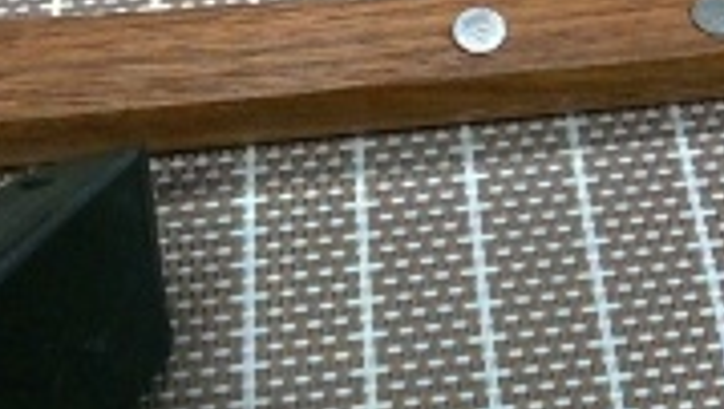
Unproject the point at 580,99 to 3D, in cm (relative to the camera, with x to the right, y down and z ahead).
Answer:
(2.5, -1.2, 9.8)

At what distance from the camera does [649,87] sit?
97 mm

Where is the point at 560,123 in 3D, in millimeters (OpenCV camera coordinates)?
(24, -10, 103)

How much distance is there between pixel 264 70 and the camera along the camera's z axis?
0.321 ft

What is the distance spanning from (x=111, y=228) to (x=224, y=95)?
0.078ft

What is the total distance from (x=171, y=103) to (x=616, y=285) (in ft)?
0.17

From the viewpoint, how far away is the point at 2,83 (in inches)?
3.94

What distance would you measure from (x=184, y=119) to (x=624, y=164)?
0.05m

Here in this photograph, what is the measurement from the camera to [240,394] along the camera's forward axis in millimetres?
97

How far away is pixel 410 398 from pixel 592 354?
0.065ft

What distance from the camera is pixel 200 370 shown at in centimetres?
9.9

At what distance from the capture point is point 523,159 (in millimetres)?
102

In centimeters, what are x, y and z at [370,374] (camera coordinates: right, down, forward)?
(0.1, 1.8, 9.5)

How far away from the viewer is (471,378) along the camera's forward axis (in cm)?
9.4

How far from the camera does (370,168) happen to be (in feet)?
0.34

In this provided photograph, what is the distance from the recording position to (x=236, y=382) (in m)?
0.10
